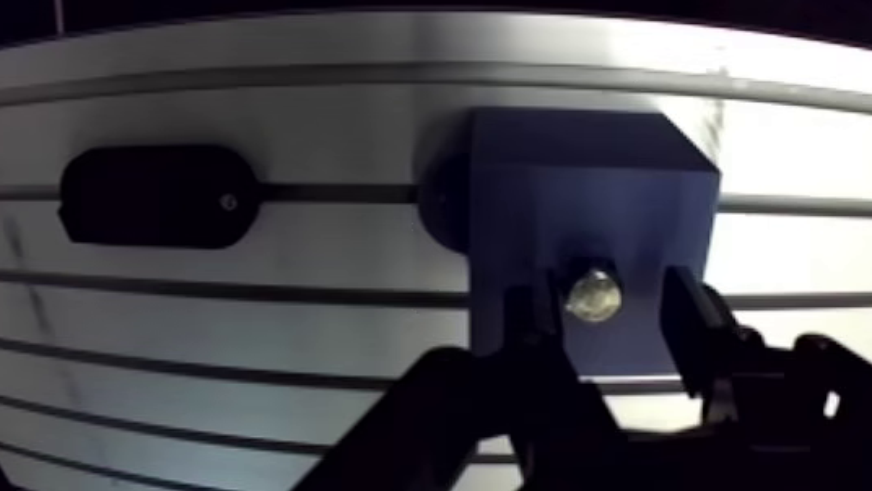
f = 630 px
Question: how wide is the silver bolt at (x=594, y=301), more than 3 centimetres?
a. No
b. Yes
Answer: a

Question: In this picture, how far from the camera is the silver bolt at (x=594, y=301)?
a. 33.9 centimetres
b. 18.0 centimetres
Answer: b

